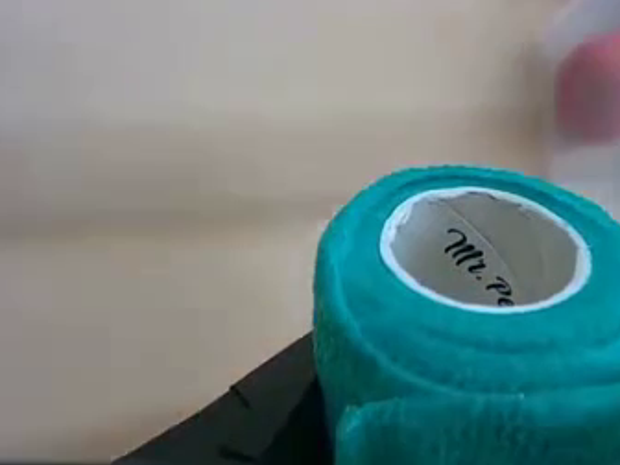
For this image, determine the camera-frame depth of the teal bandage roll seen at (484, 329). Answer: 6 centimeters
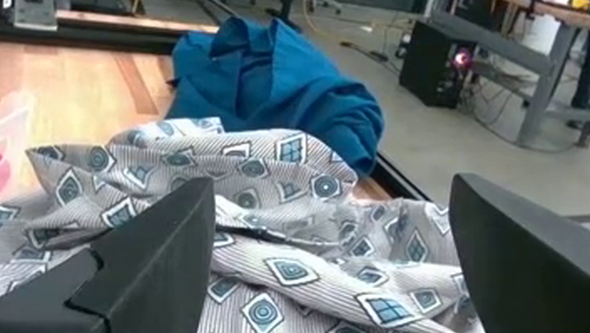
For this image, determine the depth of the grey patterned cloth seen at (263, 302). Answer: 23 centimeters
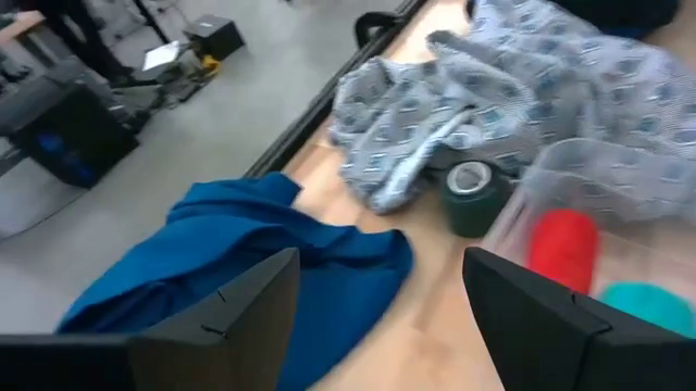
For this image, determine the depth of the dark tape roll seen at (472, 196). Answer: 27 centimeters
